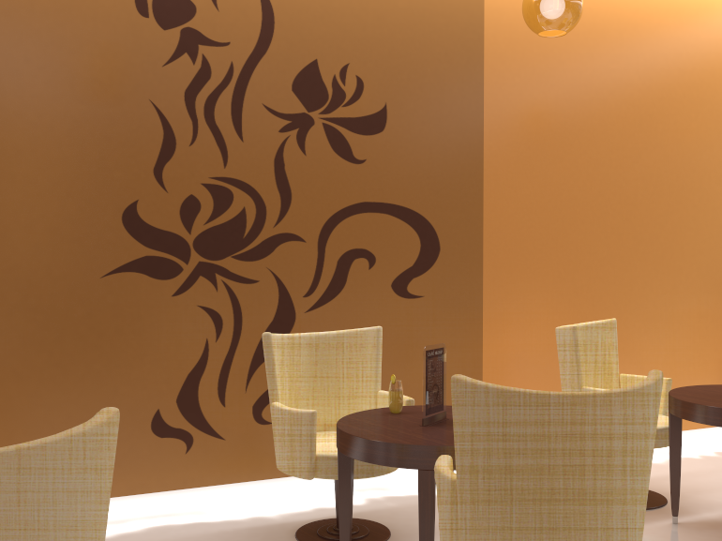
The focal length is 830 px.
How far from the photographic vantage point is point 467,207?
540 cm

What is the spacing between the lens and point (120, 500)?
4.63m

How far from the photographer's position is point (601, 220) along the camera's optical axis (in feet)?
19.2

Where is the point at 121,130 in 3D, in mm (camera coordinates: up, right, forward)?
(750, -1285, 4494)

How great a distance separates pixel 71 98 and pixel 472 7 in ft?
8.48

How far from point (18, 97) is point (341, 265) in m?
1.99

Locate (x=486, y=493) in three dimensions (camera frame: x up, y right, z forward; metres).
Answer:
(-0.69, 0.39, 2.58)

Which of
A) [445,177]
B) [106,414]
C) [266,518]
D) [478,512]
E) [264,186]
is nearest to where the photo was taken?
[106,414]

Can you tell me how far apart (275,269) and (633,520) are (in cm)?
274

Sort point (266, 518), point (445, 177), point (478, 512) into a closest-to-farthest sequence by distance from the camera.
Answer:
1. point (478, 512)
2. point (266, 518)
3. point (445, 177)

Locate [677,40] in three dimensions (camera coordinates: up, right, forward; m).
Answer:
(1.72, 2.37, 6.13)

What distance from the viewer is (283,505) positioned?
4.69 meters

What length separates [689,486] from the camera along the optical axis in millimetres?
5054

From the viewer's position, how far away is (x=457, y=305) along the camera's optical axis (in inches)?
212

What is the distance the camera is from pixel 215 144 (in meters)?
4.70

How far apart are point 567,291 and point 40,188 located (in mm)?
3438

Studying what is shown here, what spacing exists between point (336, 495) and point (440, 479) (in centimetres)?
151

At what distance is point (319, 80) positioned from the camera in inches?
195

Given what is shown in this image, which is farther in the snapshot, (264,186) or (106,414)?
(264,186)

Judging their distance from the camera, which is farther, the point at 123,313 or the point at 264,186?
the point at 264,186

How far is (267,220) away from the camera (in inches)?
190

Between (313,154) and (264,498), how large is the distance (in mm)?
2026

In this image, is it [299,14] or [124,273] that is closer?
[124,273]
